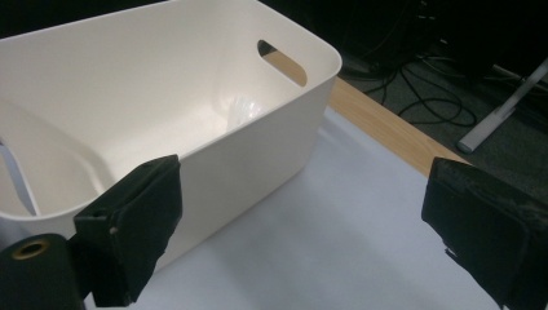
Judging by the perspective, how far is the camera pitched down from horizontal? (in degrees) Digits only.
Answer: 51
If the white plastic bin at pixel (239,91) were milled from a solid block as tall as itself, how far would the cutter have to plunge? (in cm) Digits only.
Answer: 14.4
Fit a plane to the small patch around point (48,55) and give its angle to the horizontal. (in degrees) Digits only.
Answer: 88
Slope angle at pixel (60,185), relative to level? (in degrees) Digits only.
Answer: 79
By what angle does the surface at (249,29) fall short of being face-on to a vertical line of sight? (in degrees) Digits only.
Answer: 88
